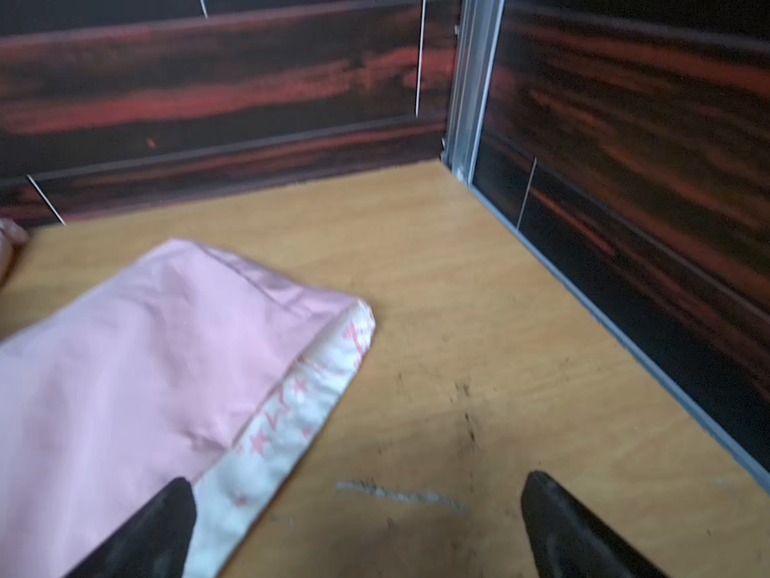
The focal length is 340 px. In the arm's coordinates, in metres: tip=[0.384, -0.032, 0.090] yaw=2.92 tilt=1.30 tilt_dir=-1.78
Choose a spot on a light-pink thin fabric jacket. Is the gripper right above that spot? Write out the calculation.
Light-pink thin fabric jacket: at (20, 457)
Going straight down, the gripper lands at: (359, 568)
Offset right in the picture ~ -0.164 m
Offset up in the picture ~ 0.039 m
Picture right, in the arm's axes = (cos(yaw), sin(yaw)) = (cos(2.92), sin(2.92)) = (-0.976, 0.220)
Picture up, in the arm's axes = (-sin(yaw), cos(yaw)) = (-0.220, -0.976)
Move = offset right * picture right + offset up * picture up = -0.164 * (-0.976, 0.220) + 0.039 * (-0.220, -0.976) = (0.151, -0.074) m
Target = tip + move = (0.384, -0.032) + (0.151, -0.074) = (0.535, -0.106) m
Distance to move = sqrt(0.151**2 + (-0.074)**2) = 0.168 m
Lined up (within 0.02 m)? 0.168 >= 0.02, so no
